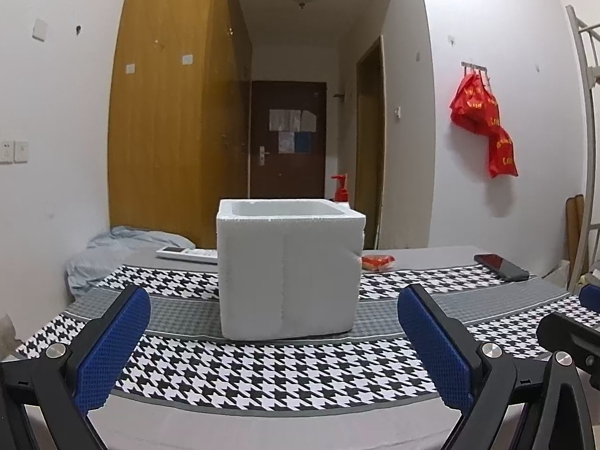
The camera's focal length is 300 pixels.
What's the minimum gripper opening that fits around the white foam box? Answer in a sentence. In reality, the white foam box is 7 inches wide.
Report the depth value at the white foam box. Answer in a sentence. The z-distance from the camera to the white foam box is 14 inches.
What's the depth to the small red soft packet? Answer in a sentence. From where the picture was taken, the small red soft packet is about 23 inches away.
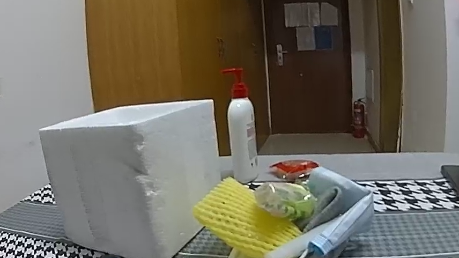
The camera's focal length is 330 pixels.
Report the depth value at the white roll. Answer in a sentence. The z-distance from the camera to the white roll is 12 inches.
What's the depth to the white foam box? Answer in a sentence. From where the picture was taken, the white foam box is about 12 inches away.
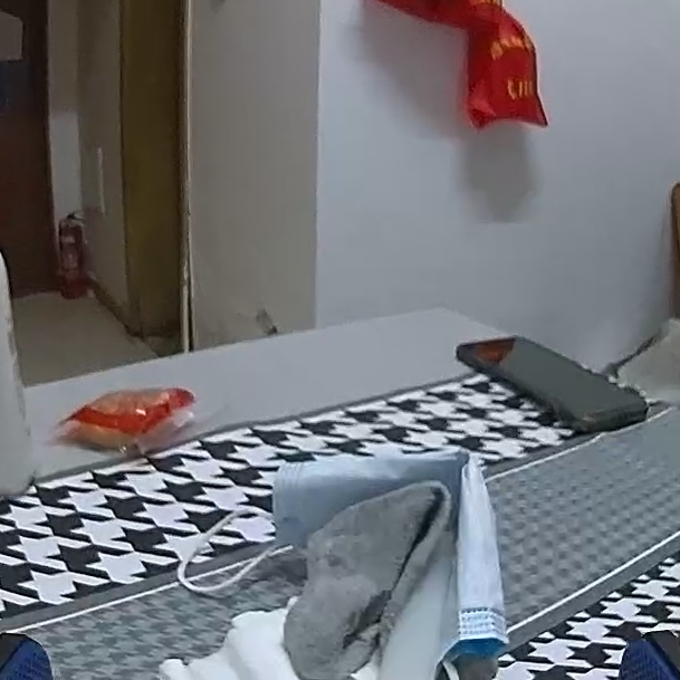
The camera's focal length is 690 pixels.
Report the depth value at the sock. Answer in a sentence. The z-distance from the camera to the sock is 11 inches.
